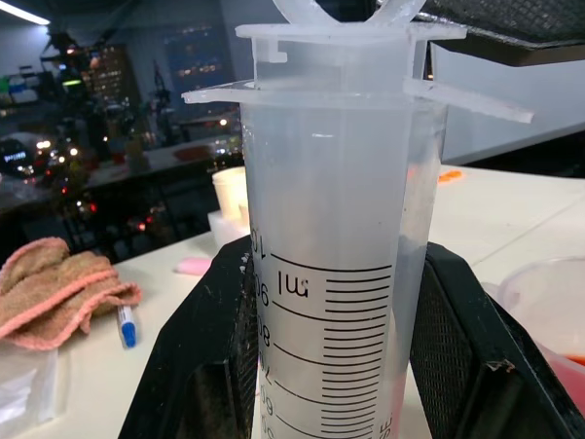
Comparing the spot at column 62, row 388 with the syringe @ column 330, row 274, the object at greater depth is the spot at column 62, row 388.
